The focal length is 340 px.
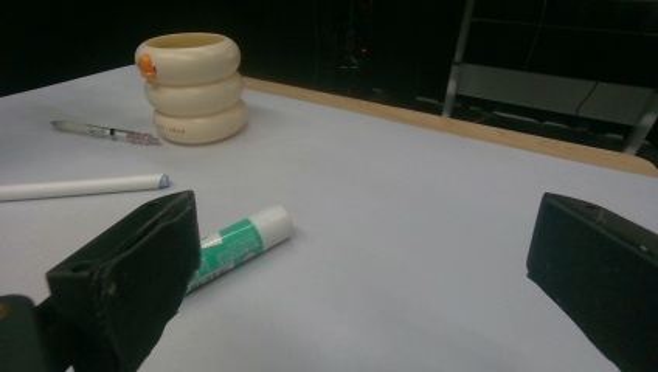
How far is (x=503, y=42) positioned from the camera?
1.539 m

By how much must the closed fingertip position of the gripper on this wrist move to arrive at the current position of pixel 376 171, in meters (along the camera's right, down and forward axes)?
(0.037, -0.020, 0.212)

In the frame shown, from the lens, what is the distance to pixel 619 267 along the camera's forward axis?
0.065 m

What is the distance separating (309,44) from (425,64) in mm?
631

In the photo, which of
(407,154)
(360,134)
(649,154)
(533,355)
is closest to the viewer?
(533,355)

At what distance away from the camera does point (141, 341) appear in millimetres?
64

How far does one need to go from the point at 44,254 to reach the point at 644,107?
6.033 ft

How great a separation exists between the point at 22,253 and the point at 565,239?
1.018ft

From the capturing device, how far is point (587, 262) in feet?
0.235

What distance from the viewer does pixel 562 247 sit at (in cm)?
7.8

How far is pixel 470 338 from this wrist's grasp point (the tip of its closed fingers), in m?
0.124

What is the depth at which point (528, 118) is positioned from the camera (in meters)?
1.890

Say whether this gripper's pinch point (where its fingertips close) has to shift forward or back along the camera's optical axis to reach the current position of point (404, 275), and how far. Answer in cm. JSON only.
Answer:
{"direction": "forward", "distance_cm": 10.6}

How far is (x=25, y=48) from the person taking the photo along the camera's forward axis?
2.259 feet

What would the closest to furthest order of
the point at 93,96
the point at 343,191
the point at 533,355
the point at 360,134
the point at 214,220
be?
the point at 533,355 < the point at 214,220 < the point at 343,191 < the point at 360,134 < the point at 93,96

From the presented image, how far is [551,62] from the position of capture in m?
1.488

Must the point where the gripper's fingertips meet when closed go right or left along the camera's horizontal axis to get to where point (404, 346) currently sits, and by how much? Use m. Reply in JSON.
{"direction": "right", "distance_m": 0.031}

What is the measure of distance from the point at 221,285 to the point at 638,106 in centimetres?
177.0

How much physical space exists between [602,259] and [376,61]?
2.033 m

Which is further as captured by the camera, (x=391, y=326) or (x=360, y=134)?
(x=360, y=134)

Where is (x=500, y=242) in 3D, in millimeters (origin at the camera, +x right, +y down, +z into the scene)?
(125, 41, 244)

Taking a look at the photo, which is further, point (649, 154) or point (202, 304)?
point (649, 154)

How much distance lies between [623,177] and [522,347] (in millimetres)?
243

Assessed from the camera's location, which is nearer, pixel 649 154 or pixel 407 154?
pixel 407 154

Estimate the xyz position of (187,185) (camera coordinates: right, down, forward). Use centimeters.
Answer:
(-12.7, 0.0, 30.2)

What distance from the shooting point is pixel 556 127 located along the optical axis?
1846 millimetres

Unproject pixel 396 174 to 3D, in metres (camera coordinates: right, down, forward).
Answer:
(0.064, -0.011, 0.319)
